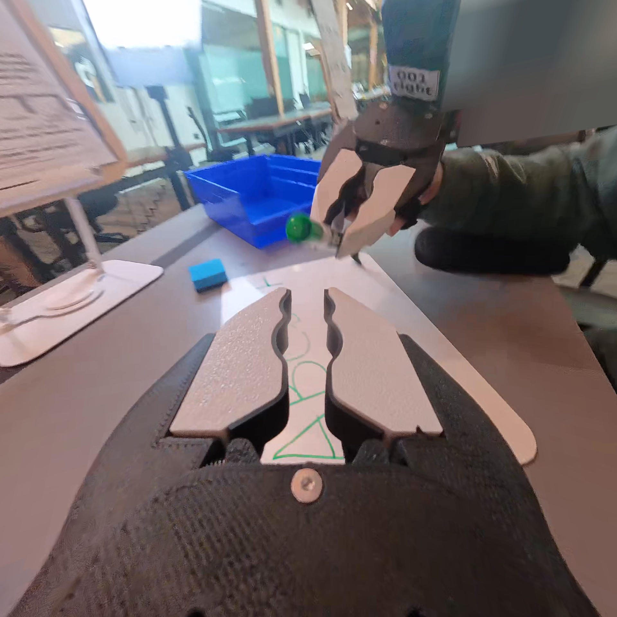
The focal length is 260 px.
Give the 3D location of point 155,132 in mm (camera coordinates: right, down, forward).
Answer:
(-2718, -3117, 4586)

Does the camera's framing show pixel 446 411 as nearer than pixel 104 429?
Yes

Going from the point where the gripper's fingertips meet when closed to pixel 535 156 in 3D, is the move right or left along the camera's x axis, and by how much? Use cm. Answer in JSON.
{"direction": "right", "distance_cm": 26.7}

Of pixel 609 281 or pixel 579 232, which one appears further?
pixel 609 281

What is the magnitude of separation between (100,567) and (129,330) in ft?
1.150

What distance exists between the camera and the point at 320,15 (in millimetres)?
846

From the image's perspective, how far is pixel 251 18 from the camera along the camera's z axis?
14.975ft

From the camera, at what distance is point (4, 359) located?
1.004 feet

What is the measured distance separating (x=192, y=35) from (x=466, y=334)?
83.3 centimetres

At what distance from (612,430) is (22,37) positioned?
2.291 ft

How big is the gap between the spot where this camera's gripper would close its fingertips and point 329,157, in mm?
151

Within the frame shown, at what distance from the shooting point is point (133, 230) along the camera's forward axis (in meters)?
2.827

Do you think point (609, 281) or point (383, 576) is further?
point (609, 281)

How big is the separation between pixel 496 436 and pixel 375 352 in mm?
37

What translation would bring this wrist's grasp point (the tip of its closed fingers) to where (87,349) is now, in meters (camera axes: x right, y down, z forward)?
(-0.263, 0.058, 0.165)

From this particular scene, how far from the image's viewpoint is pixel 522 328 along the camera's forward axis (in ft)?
0.868

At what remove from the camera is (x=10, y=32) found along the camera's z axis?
0.977 ft

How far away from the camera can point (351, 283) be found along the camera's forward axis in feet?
1.171

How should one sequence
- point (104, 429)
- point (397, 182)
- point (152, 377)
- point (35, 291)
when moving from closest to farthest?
point (397, 182)
point (104, 429)
point (152, 377)
point (35, 291)

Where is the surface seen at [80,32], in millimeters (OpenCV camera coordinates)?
(-3042, -3680, 3453)

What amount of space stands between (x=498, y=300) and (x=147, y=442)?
356 millimetres

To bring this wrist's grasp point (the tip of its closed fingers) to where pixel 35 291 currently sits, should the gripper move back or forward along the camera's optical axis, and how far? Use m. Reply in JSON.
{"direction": "forward", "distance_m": 0.291}

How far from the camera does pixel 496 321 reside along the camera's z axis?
275 millimetres

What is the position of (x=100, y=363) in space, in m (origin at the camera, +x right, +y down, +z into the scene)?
(-0.233, 0.061, 0.290)

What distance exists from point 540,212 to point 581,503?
0.956 feet

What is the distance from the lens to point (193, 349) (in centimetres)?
8.7

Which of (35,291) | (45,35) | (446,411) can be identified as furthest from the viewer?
(35,291)
